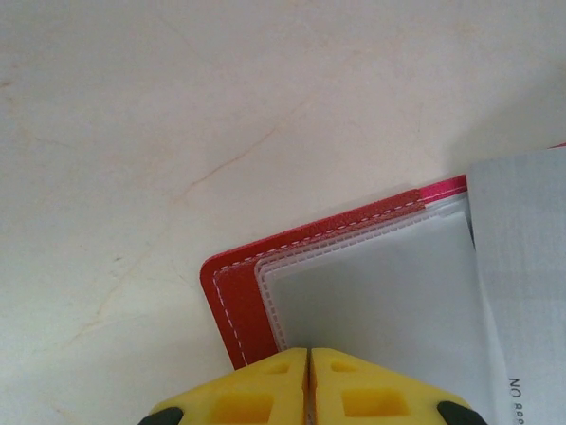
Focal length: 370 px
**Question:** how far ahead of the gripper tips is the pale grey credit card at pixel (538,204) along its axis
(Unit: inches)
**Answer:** 0.3

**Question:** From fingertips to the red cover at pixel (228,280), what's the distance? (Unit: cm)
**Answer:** 3.0

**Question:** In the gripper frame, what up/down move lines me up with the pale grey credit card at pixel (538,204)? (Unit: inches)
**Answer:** 1.6 up

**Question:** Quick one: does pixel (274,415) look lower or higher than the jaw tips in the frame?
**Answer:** lower

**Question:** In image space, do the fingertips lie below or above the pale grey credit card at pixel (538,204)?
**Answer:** below

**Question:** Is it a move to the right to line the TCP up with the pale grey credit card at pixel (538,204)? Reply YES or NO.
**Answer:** YES

